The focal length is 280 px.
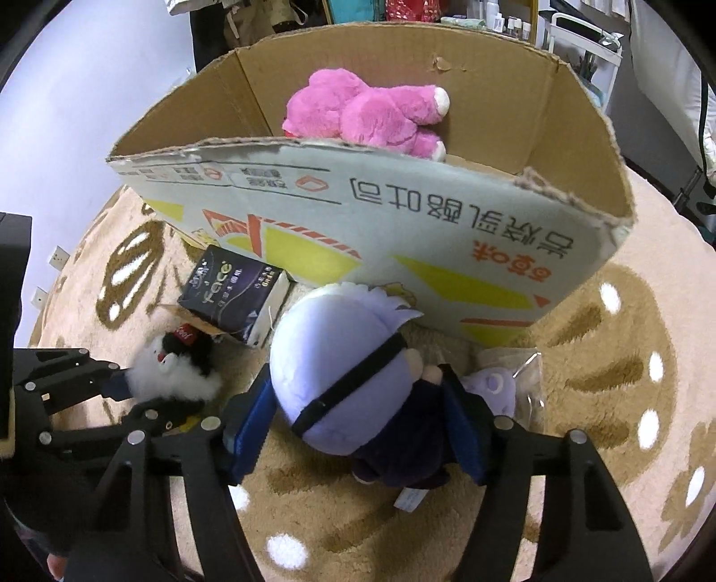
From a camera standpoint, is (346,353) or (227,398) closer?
(346,353)

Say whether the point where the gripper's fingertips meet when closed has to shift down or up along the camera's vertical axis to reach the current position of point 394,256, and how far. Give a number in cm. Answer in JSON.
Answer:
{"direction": "up", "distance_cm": 5.0}

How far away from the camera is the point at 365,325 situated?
0.324 ft

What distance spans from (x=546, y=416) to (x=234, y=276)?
0.631 feet

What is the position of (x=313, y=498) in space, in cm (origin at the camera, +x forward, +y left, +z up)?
(12.0, 2.4, -11.0)

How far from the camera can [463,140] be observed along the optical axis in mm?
171

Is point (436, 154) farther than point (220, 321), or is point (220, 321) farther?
point (436, 154)

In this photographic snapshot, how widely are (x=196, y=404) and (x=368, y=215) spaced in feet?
0.463

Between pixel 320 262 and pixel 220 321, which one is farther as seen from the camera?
pixel 220 321

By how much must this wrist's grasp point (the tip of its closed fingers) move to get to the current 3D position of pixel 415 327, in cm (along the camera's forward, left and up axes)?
(1.7, -3.1, 2.0)

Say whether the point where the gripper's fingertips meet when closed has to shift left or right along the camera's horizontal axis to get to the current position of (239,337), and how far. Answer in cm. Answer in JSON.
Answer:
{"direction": "left", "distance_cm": 6.5}

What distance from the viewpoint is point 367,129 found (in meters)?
0.149

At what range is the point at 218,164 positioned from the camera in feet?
0.241

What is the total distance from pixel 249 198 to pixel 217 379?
0.376 feet

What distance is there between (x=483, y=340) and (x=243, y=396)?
11.3cm

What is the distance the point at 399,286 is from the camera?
0.363ft

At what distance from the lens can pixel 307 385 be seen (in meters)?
0.090

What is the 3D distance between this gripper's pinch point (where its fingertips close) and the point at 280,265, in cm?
7.1

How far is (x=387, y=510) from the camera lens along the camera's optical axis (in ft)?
0.367

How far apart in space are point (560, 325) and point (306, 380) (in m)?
0.143

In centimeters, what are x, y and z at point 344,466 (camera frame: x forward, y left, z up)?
(12.5, 0.6, -8.9)

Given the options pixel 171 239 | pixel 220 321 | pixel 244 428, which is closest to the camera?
pixel 244 428

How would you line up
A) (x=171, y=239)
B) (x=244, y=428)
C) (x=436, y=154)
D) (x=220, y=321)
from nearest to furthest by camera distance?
(x=244, y=428) < (x=220, y=321) < (x=436, y=154) < (x=171, y=239)

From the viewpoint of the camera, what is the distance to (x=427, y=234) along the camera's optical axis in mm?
71

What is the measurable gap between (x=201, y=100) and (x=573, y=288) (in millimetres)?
250

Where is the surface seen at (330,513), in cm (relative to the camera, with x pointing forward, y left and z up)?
(11.5, 1.4, -11.7)

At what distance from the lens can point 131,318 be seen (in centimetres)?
18.6
